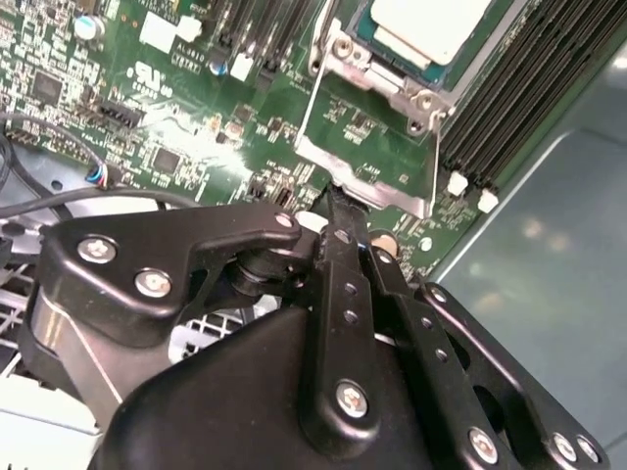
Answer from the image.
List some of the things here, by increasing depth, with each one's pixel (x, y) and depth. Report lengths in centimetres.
1. black memory slot: [220, 51], 15.7 cm
2. black memory slot: [263, 28], 16.3 cm
3. black memory slot: [285, 34], 16.6 cm
4. black cable: [89, 153], 17.2 cm
5. black memory slot: [517, 89], 18.2 cm
6. black memory slot: [569, 75], 18.2 cm
7. black memory slot: [482, 100], 18.4 cm
8. black cable: [24, 176], 18.7 cm
9. green circuit board: [203, 136], 18.7 cm

